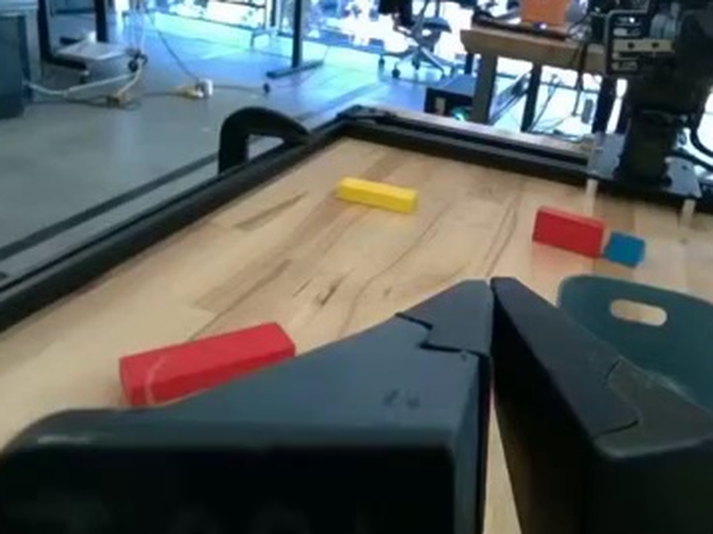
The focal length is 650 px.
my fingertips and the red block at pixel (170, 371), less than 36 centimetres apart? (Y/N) Y
